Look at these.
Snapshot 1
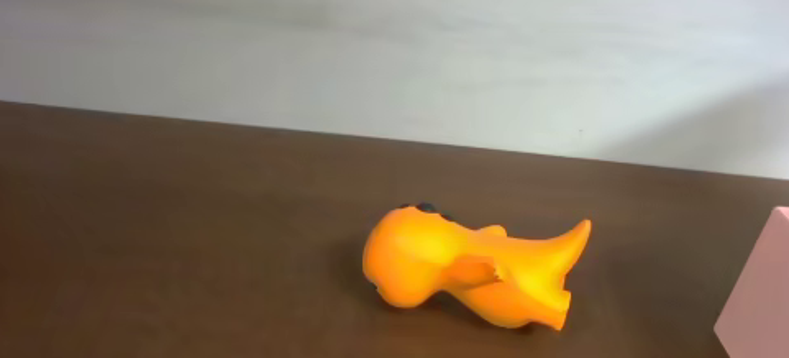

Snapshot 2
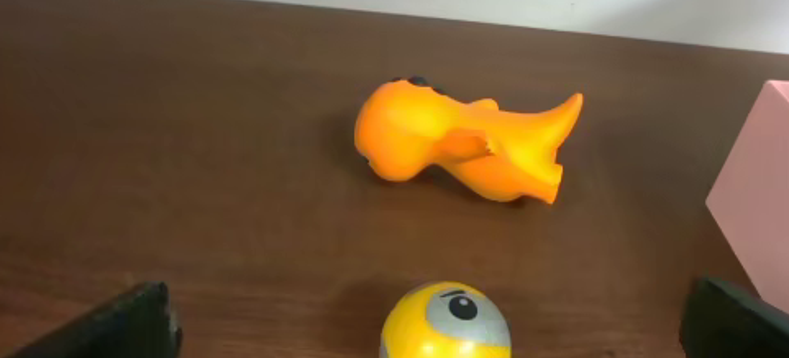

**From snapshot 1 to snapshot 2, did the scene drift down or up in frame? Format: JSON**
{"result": "up"}

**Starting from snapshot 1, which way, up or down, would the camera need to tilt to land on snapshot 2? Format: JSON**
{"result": "down"}

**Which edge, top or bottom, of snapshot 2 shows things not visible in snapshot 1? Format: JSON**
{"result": "bottom"}

